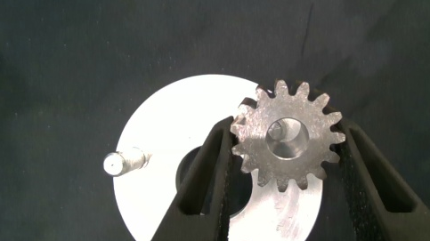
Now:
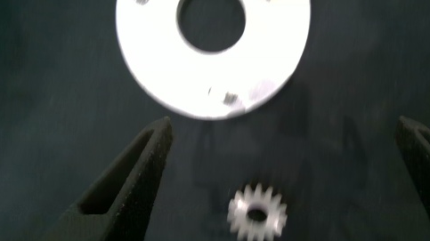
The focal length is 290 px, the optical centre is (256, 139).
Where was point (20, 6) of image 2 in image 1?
[22, 148]
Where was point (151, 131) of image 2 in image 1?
on the gripper
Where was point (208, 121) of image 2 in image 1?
out of view
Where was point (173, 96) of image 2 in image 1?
out of view
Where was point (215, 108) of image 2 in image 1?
out of view
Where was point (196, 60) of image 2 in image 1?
hidden
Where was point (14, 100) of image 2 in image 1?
out of view
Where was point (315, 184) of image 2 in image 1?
out of view
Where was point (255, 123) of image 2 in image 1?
out of view
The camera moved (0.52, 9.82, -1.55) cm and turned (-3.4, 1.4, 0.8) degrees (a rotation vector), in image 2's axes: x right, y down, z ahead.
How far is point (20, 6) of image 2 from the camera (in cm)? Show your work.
Match in image 1: (22, 148)
Lens distortion: small
Without the rotation = (22, 148) rotated by (3.4, -1.4, -0.8) degrees = (10, 134)
Parallax in y = 134 - 6 = 128 px
Pixels from centre = 134 - 139 = -5 px
Depth = (focal length * move down - pixels from centre * move ahead) / parallax = (290 * 9.82 - (-5) * (-1.55)) / 128 = (2847.8 - 7.75) / 128 = 2840.05 / 128 = 22.2 cm
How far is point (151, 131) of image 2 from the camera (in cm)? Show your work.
Match in image 1: it moves with the camera, so can't triangulate
Depth by eye: about 11.2 cm
